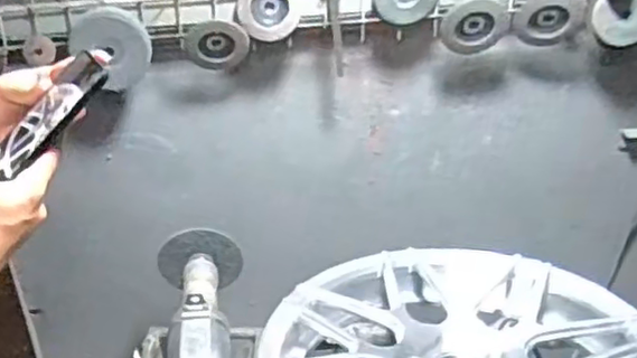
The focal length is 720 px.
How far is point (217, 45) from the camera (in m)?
1.049
